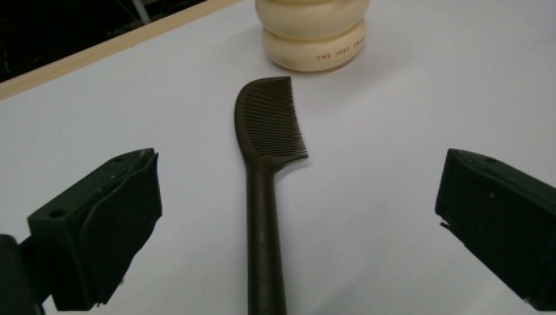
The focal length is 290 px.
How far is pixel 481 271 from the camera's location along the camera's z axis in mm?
149

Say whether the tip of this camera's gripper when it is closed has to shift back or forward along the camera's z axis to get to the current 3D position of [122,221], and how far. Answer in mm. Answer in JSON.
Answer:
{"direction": "back", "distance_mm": 39}

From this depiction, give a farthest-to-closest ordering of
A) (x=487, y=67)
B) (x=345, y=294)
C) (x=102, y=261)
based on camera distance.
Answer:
(x=487, y=67)
(x=345, y=294)
(x=102, y=261)

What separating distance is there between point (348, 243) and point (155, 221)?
0.12 m

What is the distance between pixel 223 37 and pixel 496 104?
0.28 meters

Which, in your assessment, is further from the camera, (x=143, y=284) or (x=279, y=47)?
(x=279, y=47)

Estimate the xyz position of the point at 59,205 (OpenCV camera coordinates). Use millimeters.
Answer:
(-48, 10, 62)

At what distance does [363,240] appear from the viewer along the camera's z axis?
0.547 ft

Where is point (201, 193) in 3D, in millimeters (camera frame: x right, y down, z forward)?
(-55, 25, 202)

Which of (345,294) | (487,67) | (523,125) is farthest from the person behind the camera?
(487,67)

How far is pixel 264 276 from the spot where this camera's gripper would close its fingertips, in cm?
6.9

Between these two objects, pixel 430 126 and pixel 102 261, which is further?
pixel 430 126

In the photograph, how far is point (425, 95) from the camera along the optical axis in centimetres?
23.5

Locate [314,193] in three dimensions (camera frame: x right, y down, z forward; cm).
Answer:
(2.4, 2.4, 19.1)

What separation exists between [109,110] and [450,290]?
0.31 m

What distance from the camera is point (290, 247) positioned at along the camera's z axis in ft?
0.56

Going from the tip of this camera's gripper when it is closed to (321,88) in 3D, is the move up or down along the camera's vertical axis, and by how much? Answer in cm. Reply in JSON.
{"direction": "up", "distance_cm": 6.4}

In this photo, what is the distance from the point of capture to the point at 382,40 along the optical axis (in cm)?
29.2

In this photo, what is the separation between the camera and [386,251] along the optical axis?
0.529 ft

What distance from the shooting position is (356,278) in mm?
154

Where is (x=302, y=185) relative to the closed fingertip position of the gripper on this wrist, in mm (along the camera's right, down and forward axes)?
(7, 17, 84)

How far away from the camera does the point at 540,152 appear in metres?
0.19

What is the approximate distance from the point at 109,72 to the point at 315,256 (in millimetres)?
307

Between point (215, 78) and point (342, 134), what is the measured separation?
146 mm

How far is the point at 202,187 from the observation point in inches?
8.07

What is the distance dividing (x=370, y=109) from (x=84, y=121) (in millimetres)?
264
